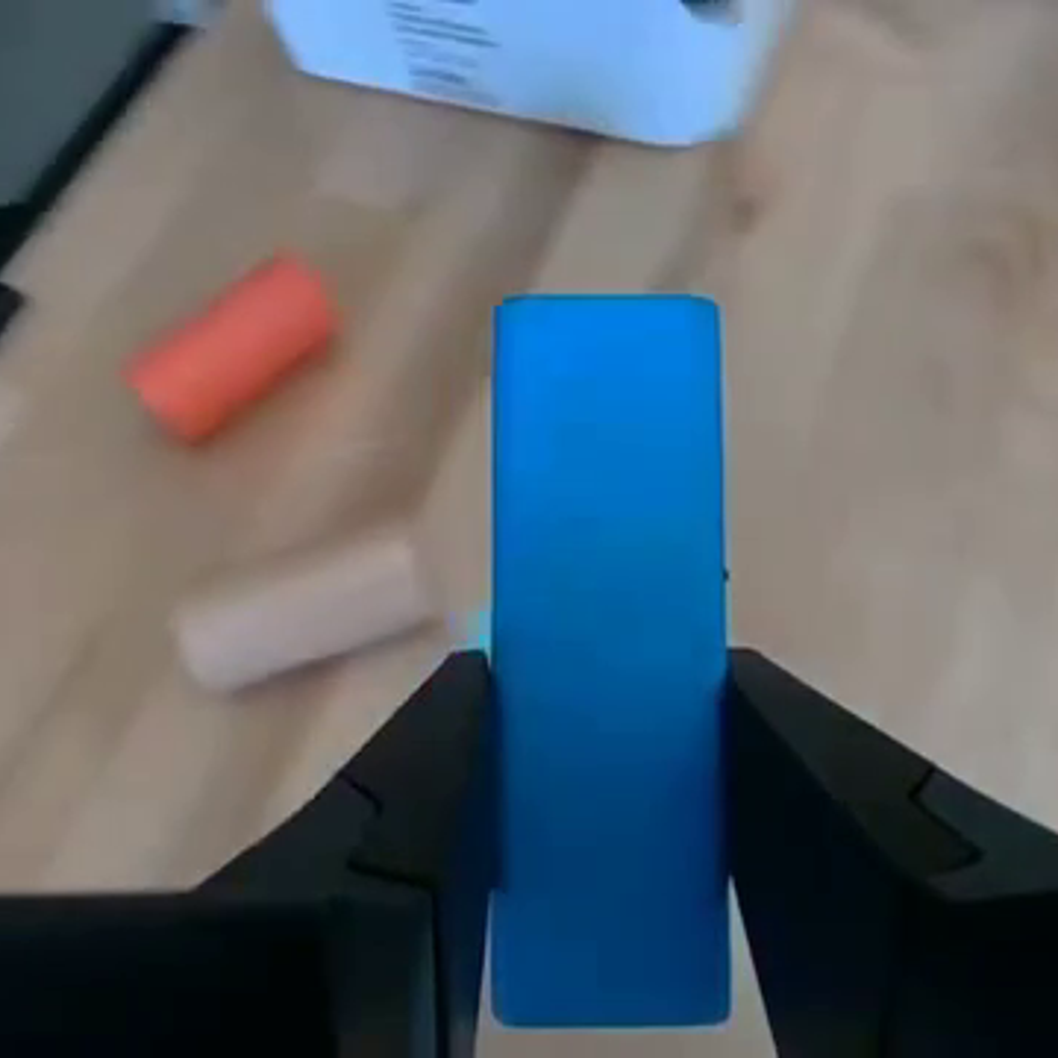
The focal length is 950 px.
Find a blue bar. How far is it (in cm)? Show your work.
Position in the image: (609, 924)
Endpoints: (495, 662), (724, 662)
Apparent size = 724 - 495 = 229 px
Real size: about 2.3 cm
Depth = focal length * real size / apparent size = 950 * 2.3 / 229 = 9.5 cm
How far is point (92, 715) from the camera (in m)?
0.251
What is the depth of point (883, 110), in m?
0.312
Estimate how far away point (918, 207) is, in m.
0.291
